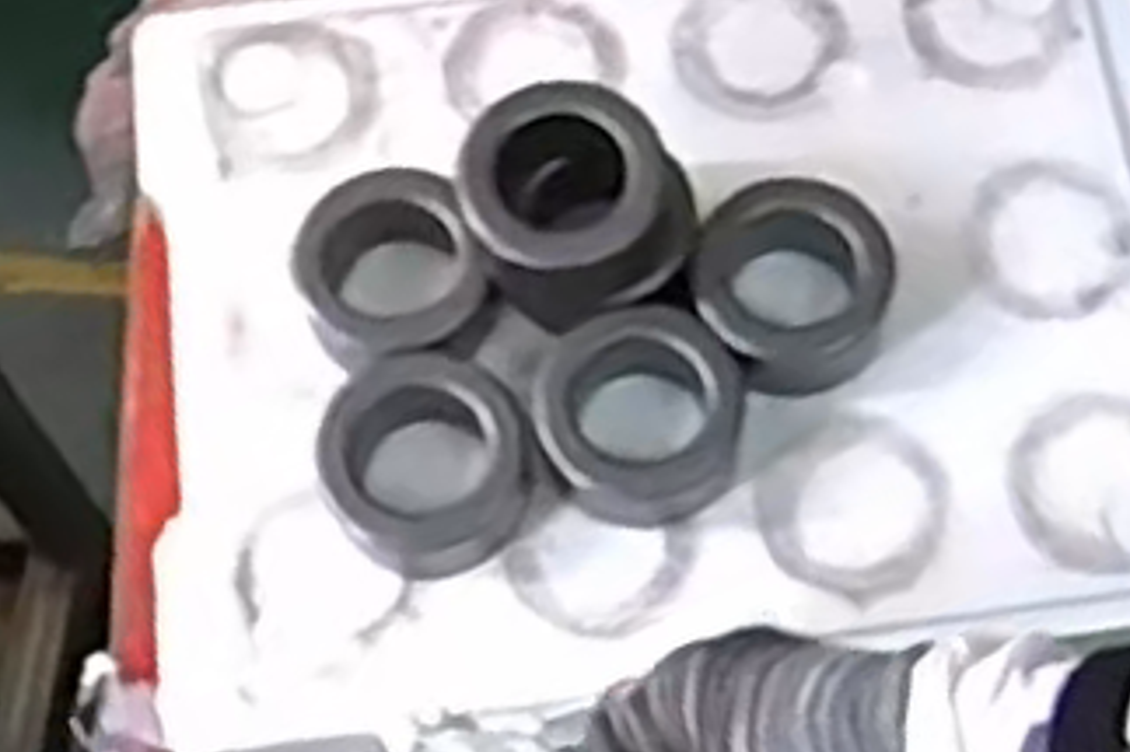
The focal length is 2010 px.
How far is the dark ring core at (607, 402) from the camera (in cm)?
68.0
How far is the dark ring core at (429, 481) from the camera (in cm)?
67.6
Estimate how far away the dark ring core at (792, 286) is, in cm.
70.2
